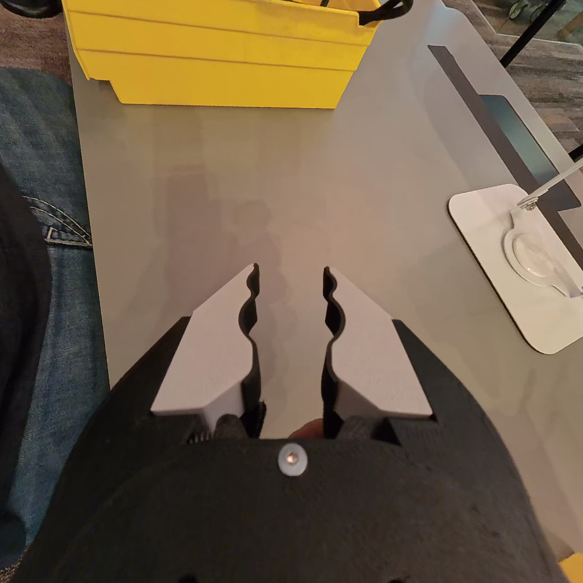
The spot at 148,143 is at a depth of 0.258 m.
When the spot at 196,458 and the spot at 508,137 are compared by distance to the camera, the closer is the spot at 196,458.
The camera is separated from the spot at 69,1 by 0.184 m.
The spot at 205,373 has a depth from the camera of 0.072 m.
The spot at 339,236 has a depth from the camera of 0.276 m.
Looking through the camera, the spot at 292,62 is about 0.265 m away.
